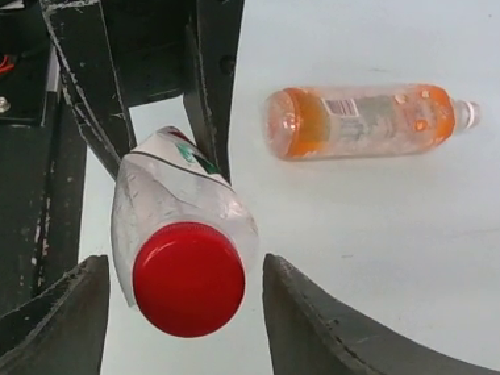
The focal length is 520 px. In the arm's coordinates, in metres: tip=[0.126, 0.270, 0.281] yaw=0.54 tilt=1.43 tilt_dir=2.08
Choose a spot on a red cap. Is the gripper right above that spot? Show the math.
Red cap: at (187, 269)
Where the gripper would land: (184, 265)
Gap right in the image ≈ 0.000 m
Gap up in the image ≈ -0.004 m
Image right, in the arm's axes = (cos(yaw), sin(yaw)) = (cos(0.54), sin(0.54)) = (0.858, 0.514)
Image up, in the arm's axes = (-sin(yaw), cos(yaw)) = (-0.514, 0.858)
Move = gap right · image right + gap up · image up = 0.000 · (0.858, 0.514) + (-0.004) · (-0.514, 0.858) = (0.002, -0.003) m
Target = tip + move = (0.126, 0.270) + (0.002, -0.003) = (0.128, 0.267) m
Length of the move = √(0.002² + (-0.003)²) = 0.004 m
Lined up (within 0.02 m)? 0.004 < 0.02, so yes
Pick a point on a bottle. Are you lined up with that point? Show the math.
Bottle: at (312, 124)
Where the gripper would land: (184, 265)
Gap right in the image ≈ 0.147 m
Gap up in the image ≈ 0.234 m
Image right, in the arm's axes = (cos(yaw), sin(yaw)) = (cos(0.54), sin(0.54)) = (0.858, 0.514)
Image up, in the arm's axes = (-sin(yaw), cos(yaw)) = (-0.514, 0.858)
Move = gap right · image right + gap up · image up = 0.147 · (0.858, 0.514) + 0.234 · (-0.514, 0.858) = (0.006, 0.276) m
Target = tip + move = (0.126, 0.270) + (0.006, 0.276) = (0.132, 0.546) m
Length of the move = √(0.006² + 0.276²) = 0.276 m
Lined up (within 0.02 m)? 0.276 ≥ 0.02, so no
